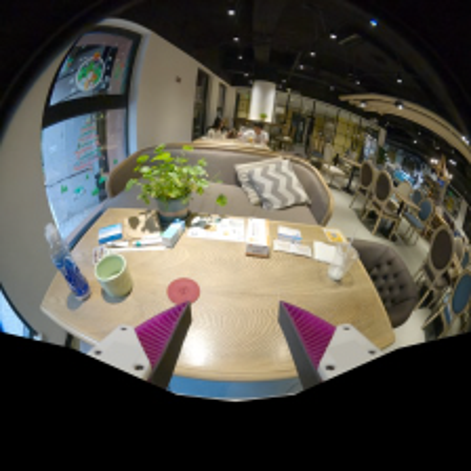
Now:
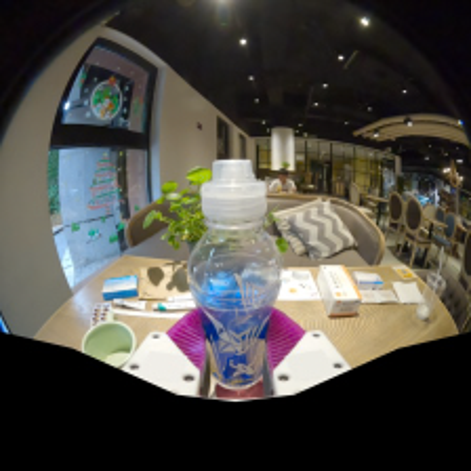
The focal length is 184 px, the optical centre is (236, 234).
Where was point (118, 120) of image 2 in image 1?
[100, 88]
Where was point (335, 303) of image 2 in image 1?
[248, 246]
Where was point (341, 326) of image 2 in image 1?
[252, 263]
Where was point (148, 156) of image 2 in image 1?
[126, 113]
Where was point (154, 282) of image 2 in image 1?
[133, 227]
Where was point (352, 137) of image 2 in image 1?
[337, 101]
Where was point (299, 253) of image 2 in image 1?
[254, 203]
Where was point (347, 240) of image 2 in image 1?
[300, 197]
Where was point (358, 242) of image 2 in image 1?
[311, 201]
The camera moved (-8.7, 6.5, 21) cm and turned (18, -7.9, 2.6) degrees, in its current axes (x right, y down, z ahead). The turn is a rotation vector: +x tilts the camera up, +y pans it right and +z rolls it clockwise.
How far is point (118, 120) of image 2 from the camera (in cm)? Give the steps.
In image 1: (100, 88)
Lens distortion: too large to triangulate
Depth by eye: about 106.3 cm
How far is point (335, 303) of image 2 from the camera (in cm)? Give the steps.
In image 1: (248, 246)
Lens distortion: too large to triangulate
Depth by eye: about 32.8 cm
